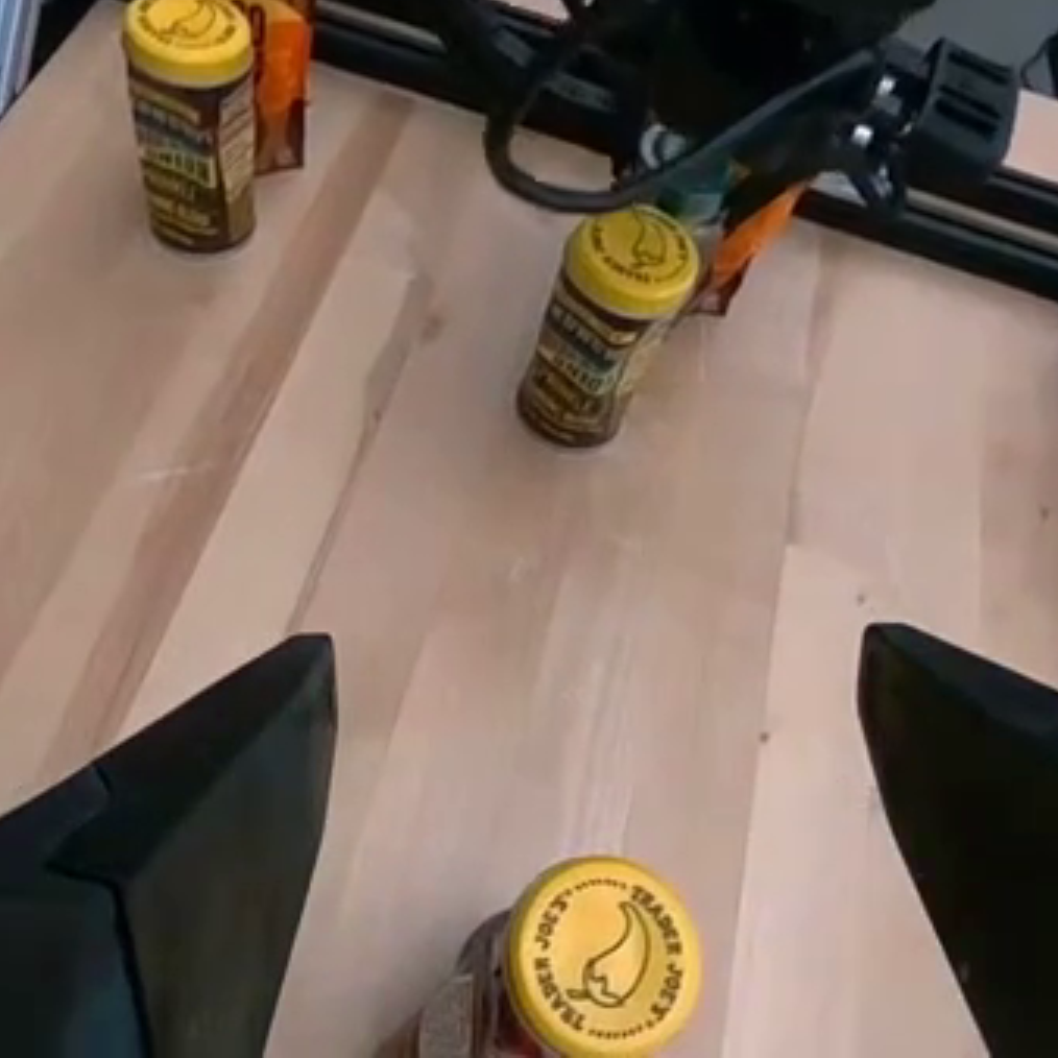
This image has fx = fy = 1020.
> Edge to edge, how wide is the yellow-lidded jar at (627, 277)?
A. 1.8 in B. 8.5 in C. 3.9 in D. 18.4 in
A. 1.8 in
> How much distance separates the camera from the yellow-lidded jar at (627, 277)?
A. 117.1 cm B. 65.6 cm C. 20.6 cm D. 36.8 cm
D. 36.8 cm
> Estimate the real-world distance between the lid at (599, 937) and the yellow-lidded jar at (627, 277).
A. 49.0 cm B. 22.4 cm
B. 22.4 cm
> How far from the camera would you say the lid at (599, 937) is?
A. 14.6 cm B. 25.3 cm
B. 25.3 cm
